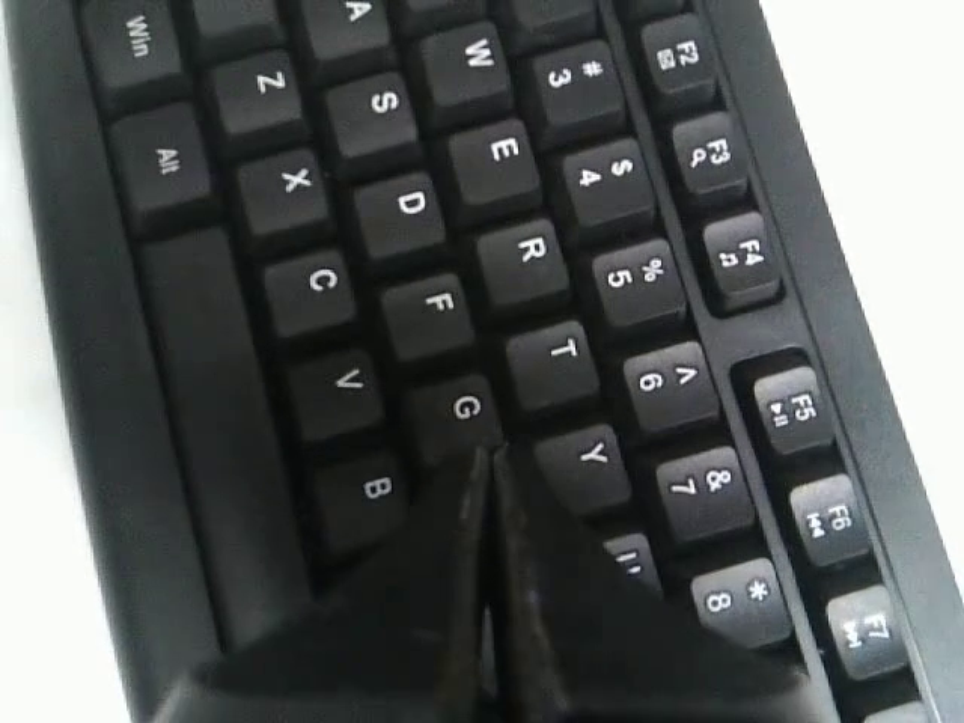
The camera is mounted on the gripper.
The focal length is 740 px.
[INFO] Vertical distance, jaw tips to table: 24mm.
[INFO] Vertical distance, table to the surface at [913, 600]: 18mm.
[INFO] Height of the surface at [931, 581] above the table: 18mm.
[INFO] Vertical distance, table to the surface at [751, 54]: 17mm.
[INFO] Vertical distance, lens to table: 147mm.
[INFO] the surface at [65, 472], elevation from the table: 0mm.
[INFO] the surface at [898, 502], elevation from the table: 18mm.
